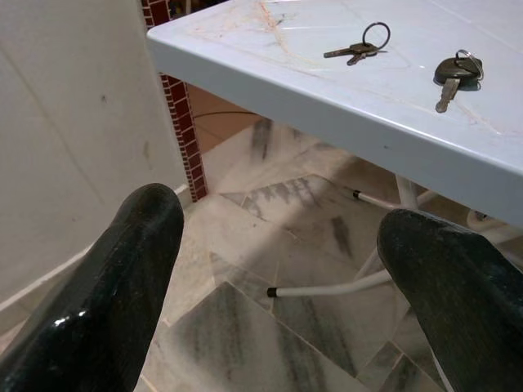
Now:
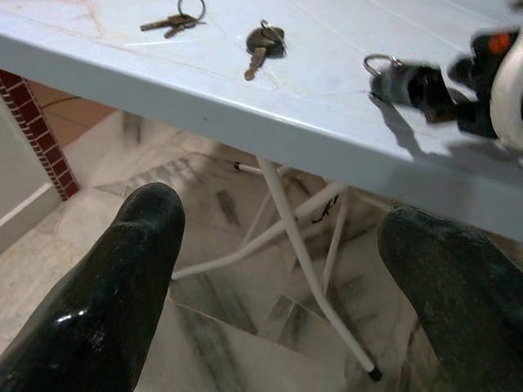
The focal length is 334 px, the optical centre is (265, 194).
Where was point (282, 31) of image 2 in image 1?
[480, 62]
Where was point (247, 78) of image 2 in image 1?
[439, 111]
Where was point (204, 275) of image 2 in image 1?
[309, 300]
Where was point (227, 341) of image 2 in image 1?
[323, 375]
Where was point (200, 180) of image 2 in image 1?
[317, 203]
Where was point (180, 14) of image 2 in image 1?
[362, 43]
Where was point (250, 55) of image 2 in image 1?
[440, 86]
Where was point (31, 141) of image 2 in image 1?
[181, 147]
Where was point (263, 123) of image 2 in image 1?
[458, 160]
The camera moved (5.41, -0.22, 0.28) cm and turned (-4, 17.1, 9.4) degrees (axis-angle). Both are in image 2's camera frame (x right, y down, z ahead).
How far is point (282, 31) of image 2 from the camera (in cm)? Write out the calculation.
Same point in image 1: (480, 62)
Lens distortion: small
With the camera's turn undone = (480, 62) rotated by (4, -17.1, -9.4) degrees = (341, 29)
Disparity in x = 341 - 282 = 59 px
Pixels from centre = 341 - 265 = 76 px
Depth = (focal length * move right - pixels from centre * move ahead) / disparity = (334 * 5.41 - 76 * 0.28) / 59 = (1806.94 - 21.28) / 59 = 1785.66 / 59 = 30.3 cm
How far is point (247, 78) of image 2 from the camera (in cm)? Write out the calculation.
Same point in image 1: (439, 111)
Lens distortion: small
With the camera's turn undone = (439, 111) rotated by (4, -17.1, -9.4) degrees = (313, 77)
Disparity in x = 313 - 247 = 66 px
Pixels from centre = 313 - 265 = 48 px
Depth = (focal length * move right - pixels from centre * move ahead) / disparity = (334 * 5.41 - 48 * 0.28) / 66 = (1806.94 - 13.44) / 66 = 1793.5 / 66 = 27.2 cm
